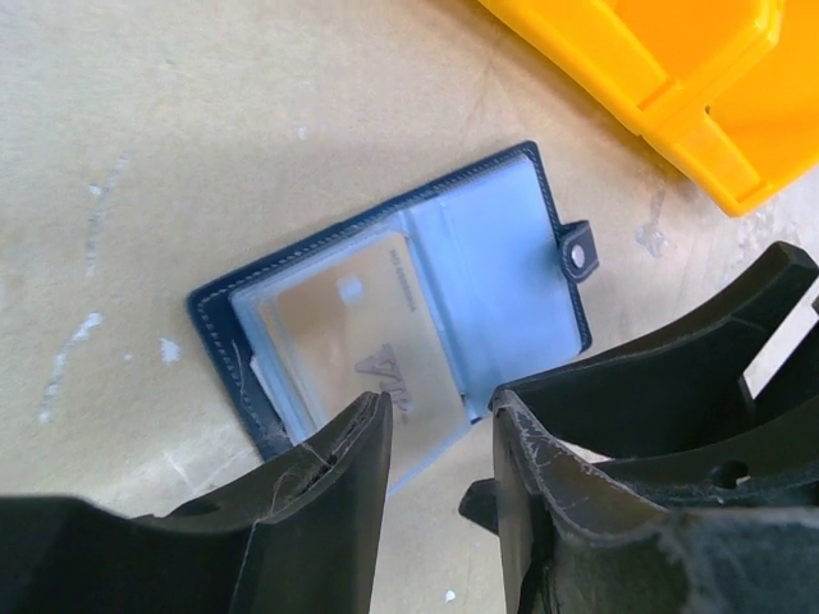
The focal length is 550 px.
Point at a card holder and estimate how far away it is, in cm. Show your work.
Pixel: (417, 303)
Edges: (363, 213), (463, 432)
Apparent size = √((463 − 363)² + (432 − 213)²) = 241 px
True size ≈ 9.8 cm
Distance from the camera = focal length × true size ÷ apparent size = 550 × 9.8 ÷ 241 = 22.4 cm
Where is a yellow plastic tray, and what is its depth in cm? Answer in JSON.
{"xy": [714, 73], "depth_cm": 24.5}
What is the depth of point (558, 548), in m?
0.057
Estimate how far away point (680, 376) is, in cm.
19.5
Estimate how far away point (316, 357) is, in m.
0.182
